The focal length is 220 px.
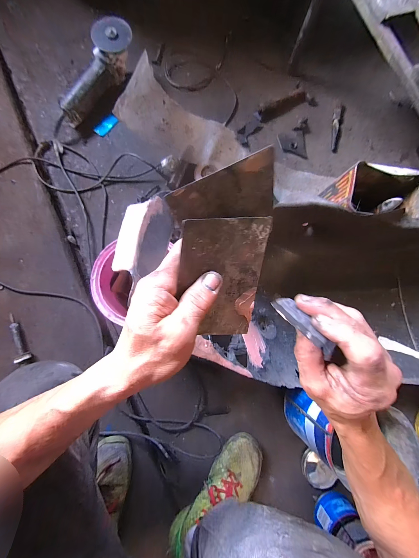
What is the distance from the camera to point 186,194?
17.2 cm

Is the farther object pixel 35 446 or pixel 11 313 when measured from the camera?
pixel 11 313

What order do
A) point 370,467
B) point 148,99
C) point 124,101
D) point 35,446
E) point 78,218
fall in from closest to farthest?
point 35,446 < point 370,467 < point 124,101 < point 148,99 < point 78,218

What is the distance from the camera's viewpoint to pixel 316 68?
76.4 centimetres

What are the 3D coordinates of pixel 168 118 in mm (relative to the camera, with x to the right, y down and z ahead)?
(-102, -400, 539)

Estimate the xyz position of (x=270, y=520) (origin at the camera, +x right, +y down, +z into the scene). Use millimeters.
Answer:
(76, 305, 273)

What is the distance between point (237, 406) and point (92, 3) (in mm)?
1237

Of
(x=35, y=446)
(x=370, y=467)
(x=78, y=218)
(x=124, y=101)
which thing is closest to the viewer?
(x=35, y=446)

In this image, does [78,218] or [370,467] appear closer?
[370,467]

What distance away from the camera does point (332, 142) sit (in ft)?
2.18

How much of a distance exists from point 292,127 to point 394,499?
808 mm

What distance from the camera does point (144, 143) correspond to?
0.62 m

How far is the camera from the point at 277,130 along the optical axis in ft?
2.13

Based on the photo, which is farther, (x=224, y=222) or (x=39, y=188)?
(x=39, y=188)

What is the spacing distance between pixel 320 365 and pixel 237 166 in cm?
18.9

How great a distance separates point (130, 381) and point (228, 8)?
0.96 m

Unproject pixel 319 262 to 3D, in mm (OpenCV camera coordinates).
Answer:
(272, -41, 534)

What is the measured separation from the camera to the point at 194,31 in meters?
0.65

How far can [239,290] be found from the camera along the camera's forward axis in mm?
212

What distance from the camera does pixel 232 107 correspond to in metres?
0.65

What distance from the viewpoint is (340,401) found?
180 mm

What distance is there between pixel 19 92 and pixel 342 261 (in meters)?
0.98

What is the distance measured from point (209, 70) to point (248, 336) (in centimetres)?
80.3
